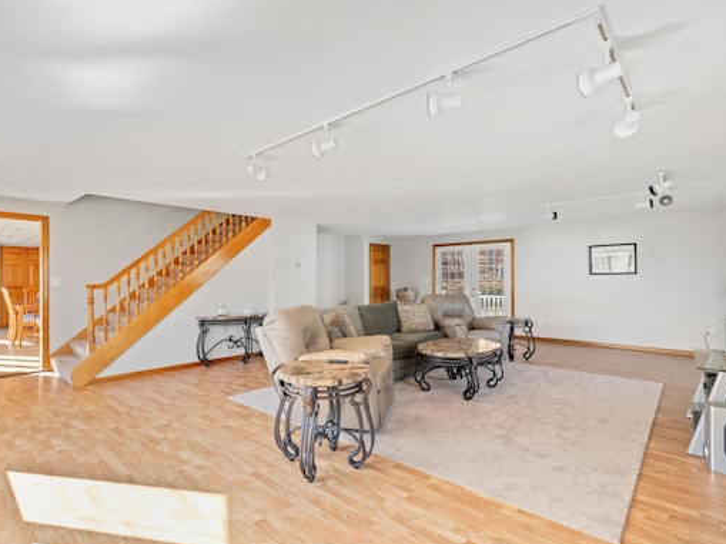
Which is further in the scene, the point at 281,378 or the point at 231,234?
the point at 231,234

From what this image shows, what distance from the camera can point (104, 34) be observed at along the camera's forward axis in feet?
5.37

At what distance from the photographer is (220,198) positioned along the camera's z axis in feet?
16.5

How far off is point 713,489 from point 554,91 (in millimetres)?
2460

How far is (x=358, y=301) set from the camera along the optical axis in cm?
947

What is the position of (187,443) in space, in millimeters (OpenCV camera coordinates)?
(-1304, 1275, 2937)

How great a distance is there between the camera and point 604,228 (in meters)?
7.28

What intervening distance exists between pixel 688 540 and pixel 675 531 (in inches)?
2.5

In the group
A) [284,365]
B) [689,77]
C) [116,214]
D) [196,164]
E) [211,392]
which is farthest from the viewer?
[116,214]

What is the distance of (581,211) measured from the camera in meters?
6.43

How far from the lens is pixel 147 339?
518 cm

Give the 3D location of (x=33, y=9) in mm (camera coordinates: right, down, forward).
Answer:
(-1224, -975, 1467)

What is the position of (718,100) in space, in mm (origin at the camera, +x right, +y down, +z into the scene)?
(2040, -988, 2440)

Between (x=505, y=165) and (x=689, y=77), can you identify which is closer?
(x=689, y=77)

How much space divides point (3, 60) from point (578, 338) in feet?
27.3

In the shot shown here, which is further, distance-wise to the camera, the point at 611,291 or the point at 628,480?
the point at 611,291

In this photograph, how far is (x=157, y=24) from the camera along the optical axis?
5.18 feet

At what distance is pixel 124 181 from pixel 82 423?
2.35 m

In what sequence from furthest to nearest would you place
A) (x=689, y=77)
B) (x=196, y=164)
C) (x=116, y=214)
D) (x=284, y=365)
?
1. (x=116, y=214)
2. (x=196, y=164)
3. (x=284, y=365)
4. (x=689, y=77)

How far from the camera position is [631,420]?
3.54 meters

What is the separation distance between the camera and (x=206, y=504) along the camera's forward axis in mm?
2139

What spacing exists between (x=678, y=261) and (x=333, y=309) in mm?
5720

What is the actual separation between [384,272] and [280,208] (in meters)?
4.81
